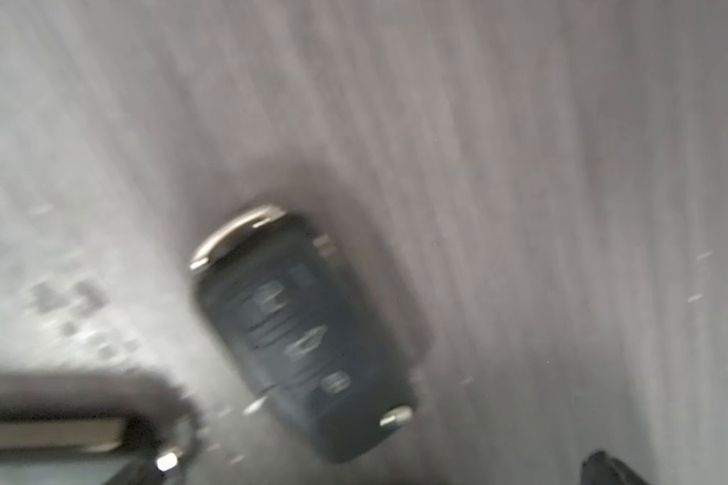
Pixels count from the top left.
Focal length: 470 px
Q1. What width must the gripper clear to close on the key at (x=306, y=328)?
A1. 3.5 centimeters

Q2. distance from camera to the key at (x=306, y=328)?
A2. 10.9 centimeters

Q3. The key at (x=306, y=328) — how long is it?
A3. 6.7 centimeters

